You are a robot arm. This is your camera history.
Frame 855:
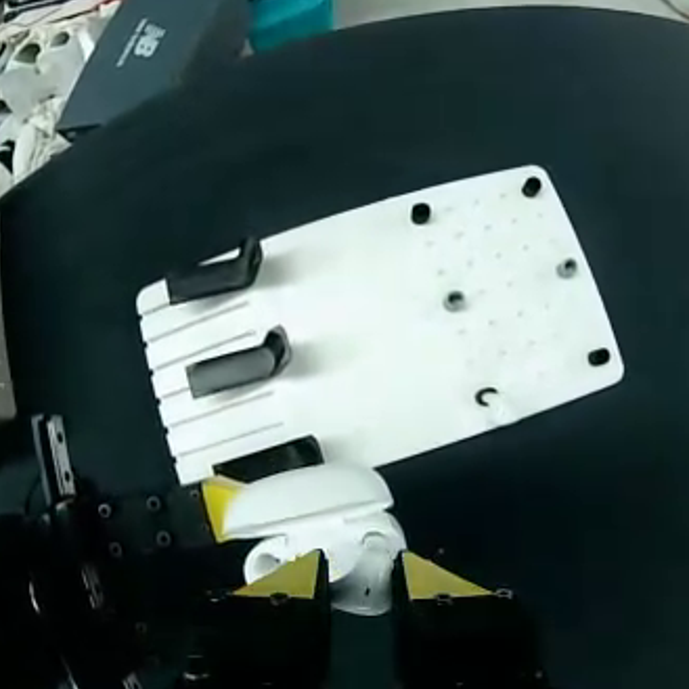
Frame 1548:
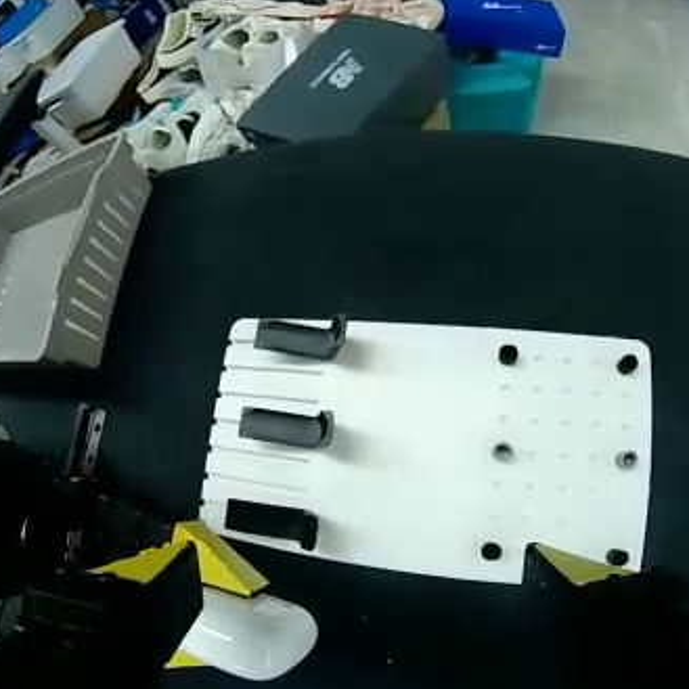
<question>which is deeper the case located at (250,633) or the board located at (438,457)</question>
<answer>The board.</answer>
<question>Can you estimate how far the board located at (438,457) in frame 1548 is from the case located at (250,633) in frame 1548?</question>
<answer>Approximately 16.9 cm.</answer>
